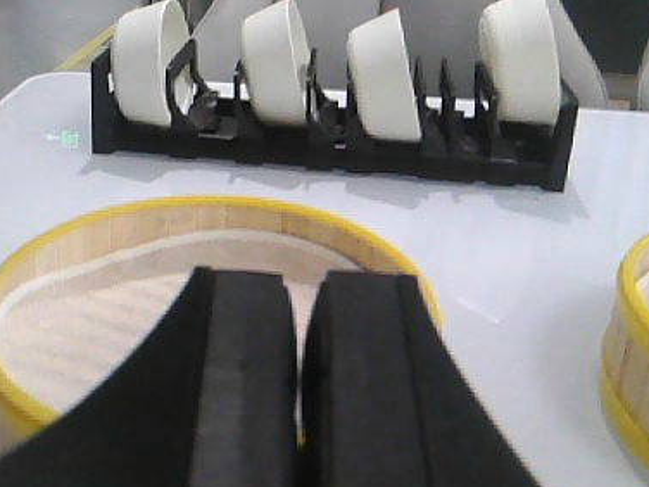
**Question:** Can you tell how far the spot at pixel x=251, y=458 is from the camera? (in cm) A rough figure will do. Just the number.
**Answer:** 8

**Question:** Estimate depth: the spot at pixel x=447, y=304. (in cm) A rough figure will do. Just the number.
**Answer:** 55

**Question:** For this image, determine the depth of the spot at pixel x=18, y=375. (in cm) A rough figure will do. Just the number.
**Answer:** 42

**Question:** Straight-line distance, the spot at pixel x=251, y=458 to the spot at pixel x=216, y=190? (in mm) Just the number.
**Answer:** 605

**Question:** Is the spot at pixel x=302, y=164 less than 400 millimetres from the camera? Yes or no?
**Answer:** No

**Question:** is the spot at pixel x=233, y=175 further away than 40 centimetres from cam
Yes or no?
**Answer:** Yes

